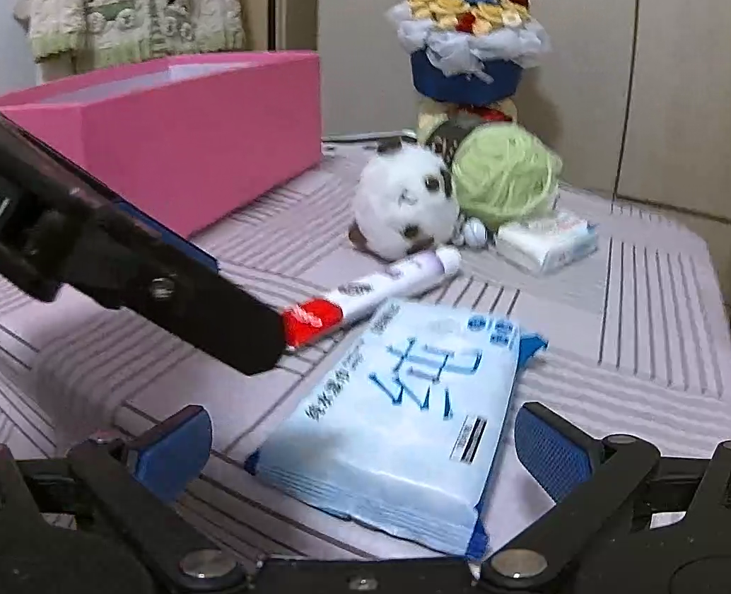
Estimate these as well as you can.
Operator: I want to know how far the surface at (8,319) is from the camera.
[A] 6.1 inches
[B] 9.9 inches
[C] 15.9 inches
Robot: [B] 9.9 inches
Operator: Checking: how far is the surface at (14,49) from my camera right now?
[A] 129.2 inches
[B] 80.4 inches
[C] 50.1 inches
Robot: [C] 50.1 inches
Operator: Camera-to-surface at (156,62) range?
[A] 20.2 inches
[B] 36.7 inches
[C] 11.1 inches
[D] 6.1 inches
Robot: [A] 20.2 inches
Operator: Report the depth value at the surface at (217,107).
[A] 13.5 inches
[B] 8.7 inches
[C] 21.0 inches
Robot: [A] 13.5 inches
Operator: Where along the depth axis is the surface at (637,482), counting from the camera?
[A] 3.0 inches
[B] 0.7 inches
[C] 1.4 inches
Robot: [A] 3.0 inches
Operator: Give me the depth of the surface at (92,463).
[A] 6.6 inches
[B] 3.1 inches
Robot: [B] 3.1 inches
Operator: Guess how far the surface at (331,107) is from the lens.
[A] 65.9 inches
[B] 46.4 inches
Robot: [B] 46.4 inches
